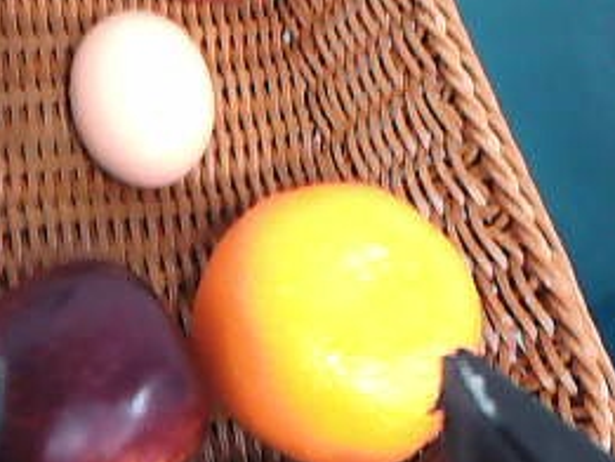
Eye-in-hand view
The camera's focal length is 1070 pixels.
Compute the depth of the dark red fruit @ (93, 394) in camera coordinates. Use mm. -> Roughly 248mm.
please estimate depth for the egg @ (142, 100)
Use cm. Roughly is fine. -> 31cm or so.
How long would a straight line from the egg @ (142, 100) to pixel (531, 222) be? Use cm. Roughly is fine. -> The distance is about 12cm.
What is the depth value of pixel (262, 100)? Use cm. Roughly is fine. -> Roughly 37cm from the viewpoint.
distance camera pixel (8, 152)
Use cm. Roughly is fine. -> It's about 33cm away.
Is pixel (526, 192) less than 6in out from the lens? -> No.
